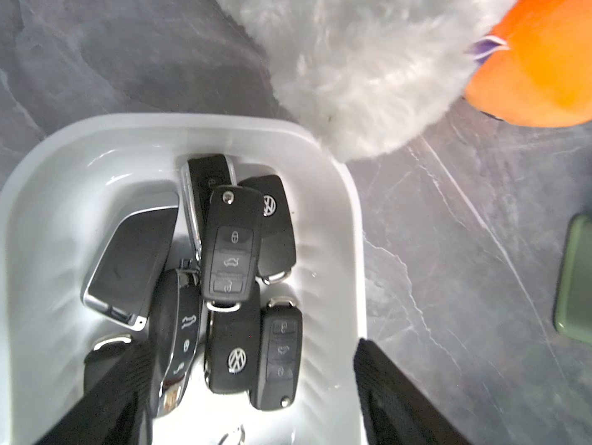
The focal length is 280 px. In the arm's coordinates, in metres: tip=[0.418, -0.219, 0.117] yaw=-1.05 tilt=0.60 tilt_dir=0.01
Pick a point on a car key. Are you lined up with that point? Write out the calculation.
Car key: pixel (273, 391)
Spot straight below the gripper: (221, 295)
Error right in the image ≈ 0.038 m
Error up in the image ≈ -0.068 m
Image right, in the arm's axes = (cos(yaw), sin(yaw)) = (cos(-1.05), sin(-1.05)) = (0.498, -0.867)
Image up, in the arm's axes = (-sin(yaw), cos(yaw)) = (0.867, 0.498)
Move = error right × image right + error up × image up = 0.038 × (0.498, -0.867) + (-0.068) × (0.867, 0.498) = (-0.040, -0.067) m
Target = tip + move = (0.418, -0.219) + (-0.040, -0.067) = (0.378, -0.286) m
Length of the move = √((-0.040)² + (-0.067)²) = 0.078 m
Lined up (within 0.02 m)? 0.078 ≥ 0.02, so no
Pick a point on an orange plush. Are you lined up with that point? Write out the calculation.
Orange plush: pixel (577, 31)
Spot straight below the gripper: (221, 295)
Error right in the image ≈ 0.211 m
Error up in the image ≈ 0.147 m
Image right, in the arm's axes = (cos(yaw), sin(yaw)) = (cos(-1.05), sin(-1.05)) = (0.498, -0.867)
Image up, in the arm's axes = (-sin(yaw), cos(yaw)) = (0.867, 0.498)
Move = error right × image right + error up × image up = 0.211 × (0.498, -0.867) + 0.147 × (0.867, 0.498) = (0.233, -0.110) m
Target = tip + move = (0.418, -0.219) + (0.233, -0.110) = (0.651, -0.329) m
Length of the move = √(0.233² + (-0.110)²) = 0.258 m
Lined up (within 0.02 m)? 0.258 ≥ 0.02, so no
